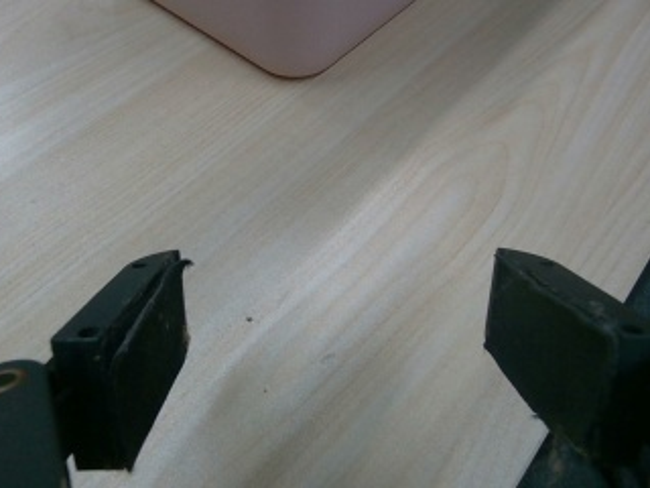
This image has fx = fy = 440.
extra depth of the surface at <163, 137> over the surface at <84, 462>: 0.103 meters
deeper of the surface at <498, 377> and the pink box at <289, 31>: The pink box at <289, 31>
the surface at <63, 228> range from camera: 0.148 meters
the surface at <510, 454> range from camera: 0.121 meters
